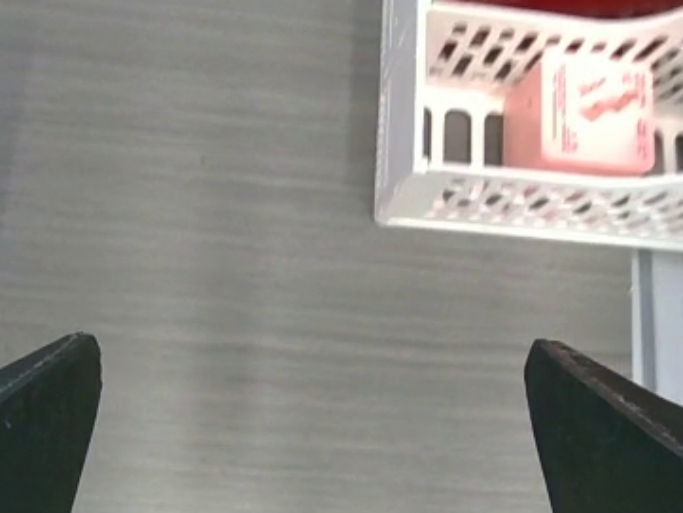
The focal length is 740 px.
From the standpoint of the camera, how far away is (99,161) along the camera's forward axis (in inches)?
15.68

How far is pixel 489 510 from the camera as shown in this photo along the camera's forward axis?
38.4cm

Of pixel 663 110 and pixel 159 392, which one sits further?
pixel 663 110

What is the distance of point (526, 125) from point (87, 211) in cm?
23.6

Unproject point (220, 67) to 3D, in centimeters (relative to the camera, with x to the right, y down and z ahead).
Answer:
(-6.9, -10.7, 42.1)

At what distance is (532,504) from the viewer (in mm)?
388

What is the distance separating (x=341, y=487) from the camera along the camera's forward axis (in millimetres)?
376

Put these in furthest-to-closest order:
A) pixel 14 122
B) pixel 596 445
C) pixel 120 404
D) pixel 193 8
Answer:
pixel 193 8
pixel 14 122
pixel 120 404
pixel 596 445

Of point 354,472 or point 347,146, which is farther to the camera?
point 347,146

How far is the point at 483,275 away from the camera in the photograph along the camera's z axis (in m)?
0.414

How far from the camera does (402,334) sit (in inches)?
15.74

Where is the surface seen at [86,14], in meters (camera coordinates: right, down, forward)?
(-0.145, -0.137, 0.417)

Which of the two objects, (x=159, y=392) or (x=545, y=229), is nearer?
(x=159, y=392)

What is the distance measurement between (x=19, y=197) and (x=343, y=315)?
0.183m

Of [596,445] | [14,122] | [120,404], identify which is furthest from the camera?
[14,122]

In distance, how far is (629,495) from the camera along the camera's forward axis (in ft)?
0.331

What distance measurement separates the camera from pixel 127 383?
14.71 inches

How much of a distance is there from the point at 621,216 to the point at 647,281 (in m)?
0.065

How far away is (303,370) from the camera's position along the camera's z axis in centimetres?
38.8

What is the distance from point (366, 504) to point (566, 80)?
0.779ft

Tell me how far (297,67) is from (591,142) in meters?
0.168

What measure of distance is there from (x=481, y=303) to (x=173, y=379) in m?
0.171

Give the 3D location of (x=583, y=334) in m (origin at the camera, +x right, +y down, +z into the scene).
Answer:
(0.135, 0.043, 0.414)
